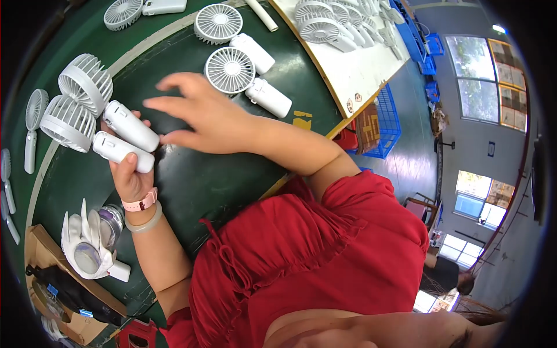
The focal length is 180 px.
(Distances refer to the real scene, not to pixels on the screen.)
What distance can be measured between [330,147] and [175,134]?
0.851 ft

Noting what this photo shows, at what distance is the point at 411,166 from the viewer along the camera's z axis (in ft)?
6.906

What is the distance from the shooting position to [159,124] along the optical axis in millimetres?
256

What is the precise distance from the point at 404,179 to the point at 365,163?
1.225 metres

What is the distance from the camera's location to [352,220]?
196 mm

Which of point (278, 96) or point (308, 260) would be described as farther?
point (278, 96)

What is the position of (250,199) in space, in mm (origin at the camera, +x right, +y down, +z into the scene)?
(-46, 42, 370)

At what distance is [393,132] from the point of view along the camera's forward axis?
4.134ft

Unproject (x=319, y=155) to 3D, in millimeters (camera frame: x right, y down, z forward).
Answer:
(79, -42, 297)

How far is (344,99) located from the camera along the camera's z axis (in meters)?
0.395

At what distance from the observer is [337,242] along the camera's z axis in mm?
175

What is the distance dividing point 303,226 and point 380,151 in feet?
3.992

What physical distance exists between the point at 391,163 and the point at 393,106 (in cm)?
96.9

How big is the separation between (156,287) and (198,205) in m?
0.189

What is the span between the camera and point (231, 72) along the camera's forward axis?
0.250m

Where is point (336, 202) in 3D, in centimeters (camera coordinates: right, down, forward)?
(8.5, 3.1, 22.7)

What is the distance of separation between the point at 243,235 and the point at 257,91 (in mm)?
241

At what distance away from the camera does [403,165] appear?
199.3 centimetres

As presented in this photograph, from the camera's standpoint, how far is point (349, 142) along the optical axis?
86.8 cm
